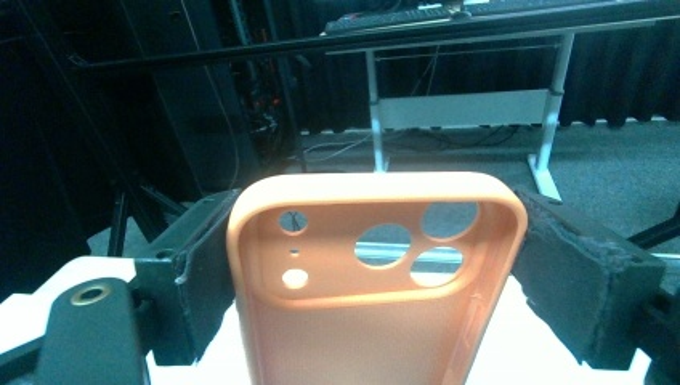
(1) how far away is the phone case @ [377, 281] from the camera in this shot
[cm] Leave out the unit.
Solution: 9.2
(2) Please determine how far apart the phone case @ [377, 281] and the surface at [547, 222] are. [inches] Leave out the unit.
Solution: 1.7
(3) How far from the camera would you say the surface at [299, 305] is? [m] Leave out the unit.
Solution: 0.092
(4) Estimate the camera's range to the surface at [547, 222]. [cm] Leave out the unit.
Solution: 8.0
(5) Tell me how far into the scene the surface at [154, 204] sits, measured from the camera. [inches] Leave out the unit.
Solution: 59.9
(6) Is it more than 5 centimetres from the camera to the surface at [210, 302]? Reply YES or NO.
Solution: YES
